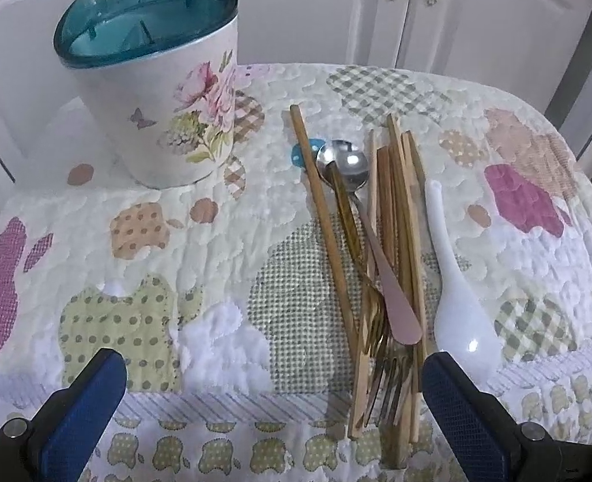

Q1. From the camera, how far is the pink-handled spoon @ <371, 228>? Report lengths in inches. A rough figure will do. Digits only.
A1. 9

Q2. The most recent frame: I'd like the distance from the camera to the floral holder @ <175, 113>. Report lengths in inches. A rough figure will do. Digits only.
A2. 8

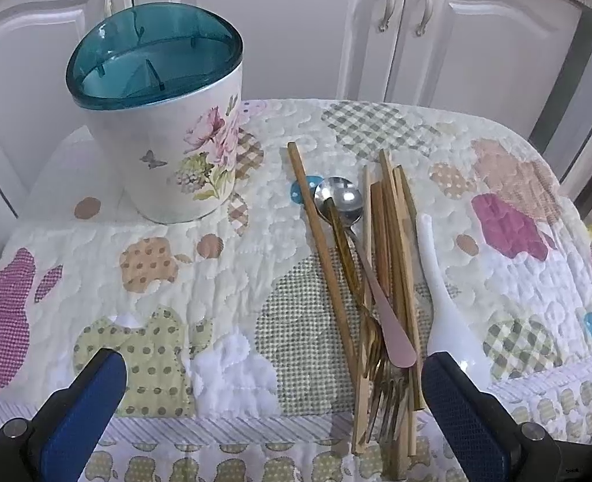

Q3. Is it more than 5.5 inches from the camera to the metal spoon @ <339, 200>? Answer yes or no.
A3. yes

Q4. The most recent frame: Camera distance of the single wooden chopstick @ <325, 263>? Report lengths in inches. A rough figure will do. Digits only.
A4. 10

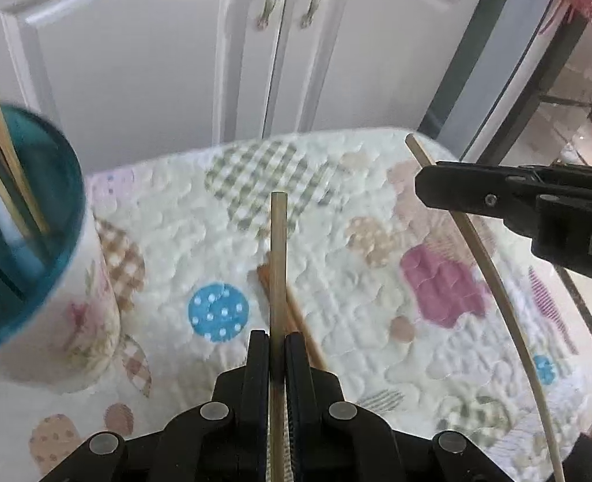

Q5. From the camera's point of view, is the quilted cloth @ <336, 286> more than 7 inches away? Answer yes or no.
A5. yes

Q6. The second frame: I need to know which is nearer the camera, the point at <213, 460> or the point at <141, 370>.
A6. point at <213, 460>

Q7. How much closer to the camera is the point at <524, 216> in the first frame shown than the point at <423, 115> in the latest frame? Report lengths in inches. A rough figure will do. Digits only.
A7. 23

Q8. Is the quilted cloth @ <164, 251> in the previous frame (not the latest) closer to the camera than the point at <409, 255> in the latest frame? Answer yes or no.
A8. yes

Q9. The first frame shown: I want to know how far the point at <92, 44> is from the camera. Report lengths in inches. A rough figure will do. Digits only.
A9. 8

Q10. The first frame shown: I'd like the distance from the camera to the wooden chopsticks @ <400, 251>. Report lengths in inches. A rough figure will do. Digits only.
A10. 9

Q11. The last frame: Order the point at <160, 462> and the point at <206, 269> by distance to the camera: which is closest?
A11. point at <160, 462>

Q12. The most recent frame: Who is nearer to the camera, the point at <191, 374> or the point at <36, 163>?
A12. point at <36, 163>

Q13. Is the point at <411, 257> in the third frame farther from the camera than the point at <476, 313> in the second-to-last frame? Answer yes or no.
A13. yes

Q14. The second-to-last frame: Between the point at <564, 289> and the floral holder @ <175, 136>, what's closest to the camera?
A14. floral holder @ <175, 136>

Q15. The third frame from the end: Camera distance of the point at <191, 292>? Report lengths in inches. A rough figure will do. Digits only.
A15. 8

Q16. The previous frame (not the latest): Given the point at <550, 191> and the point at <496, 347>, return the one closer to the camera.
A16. point at <496, 347>

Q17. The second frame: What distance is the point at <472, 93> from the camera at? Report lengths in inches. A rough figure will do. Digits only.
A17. 26

